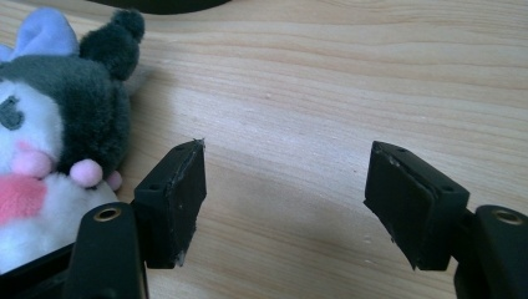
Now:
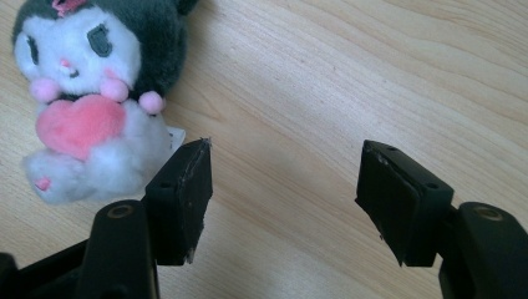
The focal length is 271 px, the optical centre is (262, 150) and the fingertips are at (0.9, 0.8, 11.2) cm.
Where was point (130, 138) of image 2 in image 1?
[50, 217]
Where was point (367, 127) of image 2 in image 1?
[365, 144]
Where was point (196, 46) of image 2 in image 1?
[149, 115]
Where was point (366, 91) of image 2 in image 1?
[349, 108]
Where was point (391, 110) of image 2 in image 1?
[385, 119]
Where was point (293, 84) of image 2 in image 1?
[264, 123]
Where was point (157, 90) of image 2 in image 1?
[93, 157]
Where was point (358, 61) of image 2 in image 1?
[326, 82]
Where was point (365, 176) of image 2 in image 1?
[374, 178]
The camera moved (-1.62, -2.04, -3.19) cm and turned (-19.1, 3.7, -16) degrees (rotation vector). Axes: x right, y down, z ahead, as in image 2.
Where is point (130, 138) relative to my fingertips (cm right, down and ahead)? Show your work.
Same point in image 1: (50, 217)
Lens distortion: small
Corrected for the turn = (50, 217) rotated by (19.1, -3.7, 16) degrees = (20, 60)
Disparity in x = 20 - 130 = -110 px
Pixels from centre = 20 - 262 = -242 px
Depth = (focal length · move right - pixels from centre · move ahead) / disparity = (271 · (-1.62) - (-242) · (-3.19)) / (-110) = (-439.02 - 771.98) / (-110) = -1211 / (-110) = 11.0 cm
Right of the camera = (x - centre x) · depth / focal length = (130 - 262) · 11.0 / 271 = -5.4 cm
Down from the camera = (y - centre y) · depth / focal length = (138 - 150) · 11.0 / 271 = -0.5 cm
Offset = (right, down, depth) - fingertips = (-5.4, -0.5, 11.0) - (0.9, 0.8, 11.2) = (-6.3, -1.3, -0.2) cm
If I closed now, would that point be between the fingertips? no
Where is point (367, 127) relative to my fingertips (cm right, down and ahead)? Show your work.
Same point in image 1: (365, 144)
Lens distortion: small
Corrected for the turn = (365, 144) rotated by (19.1, -3.7, 16) degrees = (360, 80)
Disparity in y = 80 - 127 = -47 px
Pixels from centre = 80 - 150 = -70 px
Depth = (focal length · move down - pixels from centre · move ahead) / disparity = (271 · (-2.04) - (-70) · (-3.19)) / (-47) = (-552.84 - 223.3) / (-47) = -776.14 / (-47) = 16.5 cm
Right of the camera = (x - centre x) · depth / focal length = (367 - 262) · 16.5 / 271 = 6.4 cm
Down from the camera = (y - centre y) · depth / focal length = (127 - 150) · 16.5 / 271 = -1.4 cm
Offset = (right, down, depth) - fingertips = (6.4, -1.4, 16.5) - (0.9, 0.8, 11.2) = (5.5, -2.2, 5.3) cm
If I closed now, would that point be between the fingertips? no
